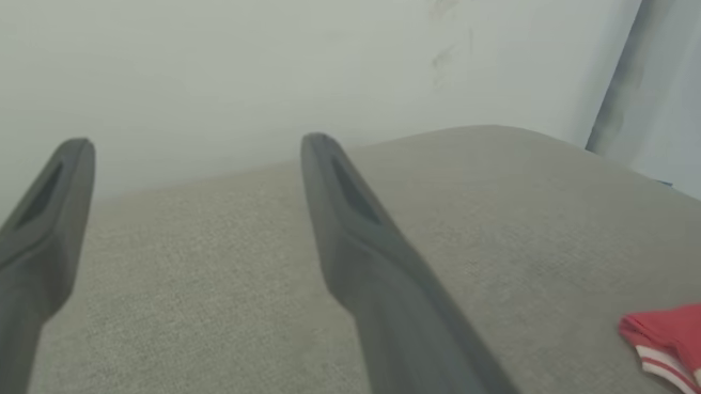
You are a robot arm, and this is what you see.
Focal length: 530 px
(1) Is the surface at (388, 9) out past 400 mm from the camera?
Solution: yes
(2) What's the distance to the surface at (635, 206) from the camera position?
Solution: I'd estimate 512 mm.
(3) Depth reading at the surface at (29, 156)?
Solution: Looks like 480 mm.
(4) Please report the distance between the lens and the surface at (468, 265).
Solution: Around 383 mm.
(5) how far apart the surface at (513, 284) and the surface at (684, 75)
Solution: My estimate is 783 mm.
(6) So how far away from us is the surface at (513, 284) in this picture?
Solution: 375 mm from the camera.
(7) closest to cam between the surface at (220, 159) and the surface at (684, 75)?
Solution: It looks like the surface at (220, 159) is nearer.
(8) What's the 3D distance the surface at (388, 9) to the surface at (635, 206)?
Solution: About 355 mm apart.
